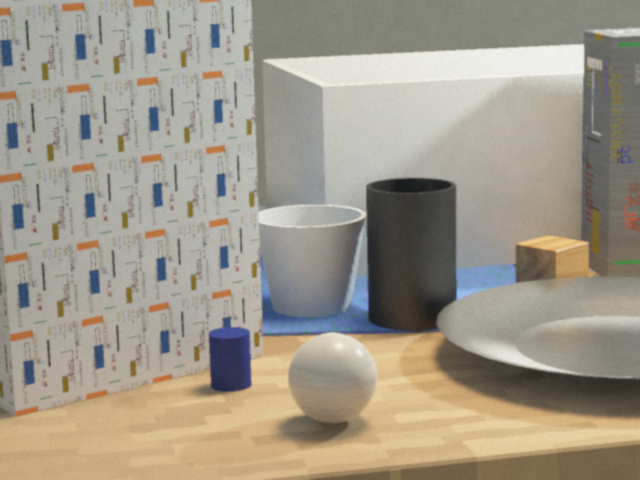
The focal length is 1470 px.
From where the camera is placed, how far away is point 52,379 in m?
0.974

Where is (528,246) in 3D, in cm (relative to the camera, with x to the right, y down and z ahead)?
(17.2, 0.5, 121.2)

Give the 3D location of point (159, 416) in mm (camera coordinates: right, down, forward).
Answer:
(-104, 115, 956)

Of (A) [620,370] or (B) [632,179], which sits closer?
(A) [620,370]

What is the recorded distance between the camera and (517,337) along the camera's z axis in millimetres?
1088

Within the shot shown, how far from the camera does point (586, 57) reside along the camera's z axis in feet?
4.200

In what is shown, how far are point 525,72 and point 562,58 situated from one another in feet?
0.144

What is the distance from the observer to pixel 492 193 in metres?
1.314

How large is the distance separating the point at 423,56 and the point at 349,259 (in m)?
0.428

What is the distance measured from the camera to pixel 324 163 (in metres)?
1.272

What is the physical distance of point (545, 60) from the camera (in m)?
1.567

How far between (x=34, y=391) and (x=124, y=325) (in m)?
0.077

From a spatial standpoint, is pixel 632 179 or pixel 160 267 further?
pixel 632 179

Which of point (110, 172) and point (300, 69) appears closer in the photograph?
point (110, 172)

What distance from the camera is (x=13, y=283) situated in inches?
37.22

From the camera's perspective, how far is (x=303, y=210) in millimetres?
1229

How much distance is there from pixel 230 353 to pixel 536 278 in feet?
1.065
